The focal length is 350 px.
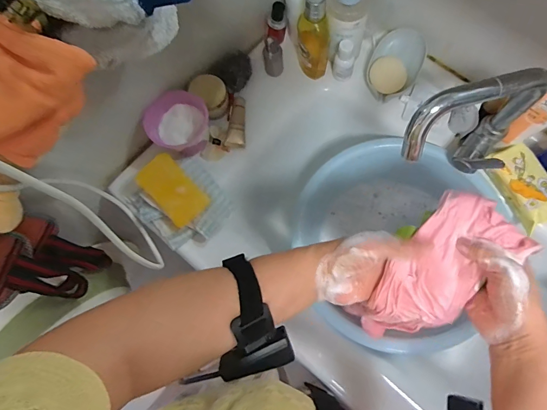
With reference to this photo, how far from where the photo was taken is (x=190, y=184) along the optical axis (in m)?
0.53

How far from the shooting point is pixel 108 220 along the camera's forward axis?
672mm

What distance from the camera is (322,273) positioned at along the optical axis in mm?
343

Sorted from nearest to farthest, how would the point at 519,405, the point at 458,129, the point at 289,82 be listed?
the point at 519,405
the point at 458,129
the point at 289,82

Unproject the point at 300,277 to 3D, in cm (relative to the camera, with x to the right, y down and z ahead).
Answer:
(2.8, 6.7, 34.1)

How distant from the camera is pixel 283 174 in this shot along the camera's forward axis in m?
0.65

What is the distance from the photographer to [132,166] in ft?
1.88

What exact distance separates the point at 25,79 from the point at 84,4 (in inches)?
2.80

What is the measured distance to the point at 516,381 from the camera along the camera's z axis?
291 mm

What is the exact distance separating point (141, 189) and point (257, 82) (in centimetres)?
25.0

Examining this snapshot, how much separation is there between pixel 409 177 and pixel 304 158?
19.5 cm

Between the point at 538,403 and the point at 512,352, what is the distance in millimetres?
40

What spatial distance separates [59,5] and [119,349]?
26.5cm

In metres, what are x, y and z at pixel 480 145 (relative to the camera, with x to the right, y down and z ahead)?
(0.307, -0.087, 0.479)

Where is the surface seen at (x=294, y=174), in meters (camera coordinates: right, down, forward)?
(0.044, -0.059, 0.657)

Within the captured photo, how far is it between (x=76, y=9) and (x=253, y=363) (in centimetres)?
33.9

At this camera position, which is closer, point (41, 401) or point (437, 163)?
point (41, 401)

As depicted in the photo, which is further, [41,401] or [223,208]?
[223,208]

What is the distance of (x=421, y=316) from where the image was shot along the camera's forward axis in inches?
14.42

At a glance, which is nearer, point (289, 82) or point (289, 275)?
point (289, 275)

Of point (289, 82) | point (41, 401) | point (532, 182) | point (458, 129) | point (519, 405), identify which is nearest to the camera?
point (41, 401)

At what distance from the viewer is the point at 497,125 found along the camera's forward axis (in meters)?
0.45

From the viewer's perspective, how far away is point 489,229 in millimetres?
338
